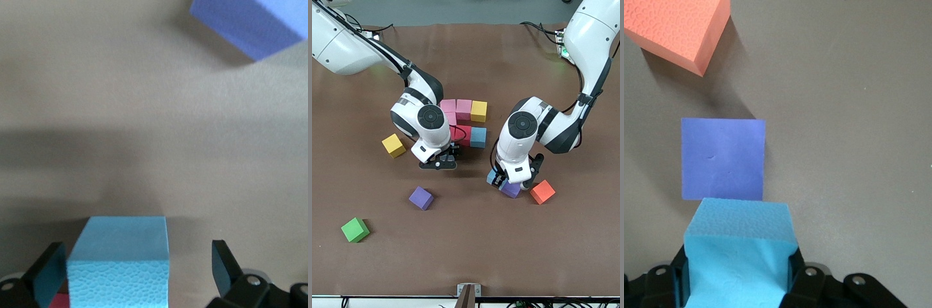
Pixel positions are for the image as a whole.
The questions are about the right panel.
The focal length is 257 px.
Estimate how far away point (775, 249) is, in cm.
13.0
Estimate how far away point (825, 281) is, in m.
0.11
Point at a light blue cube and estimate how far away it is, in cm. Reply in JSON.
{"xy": [736, 254], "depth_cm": 13.0}
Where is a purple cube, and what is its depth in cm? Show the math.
Location: (722, 158)
Opposite edges: (681, 158), (764, 159)
Span in the image = √((764 - 681)² + (159 - 158)²) = 83 px
Real span ≈ 6.0 cm
Depth = focal length · real span / span in the image = 257 · 6.0 / 83 = 18.6 cm
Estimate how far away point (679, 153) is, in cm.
24.1
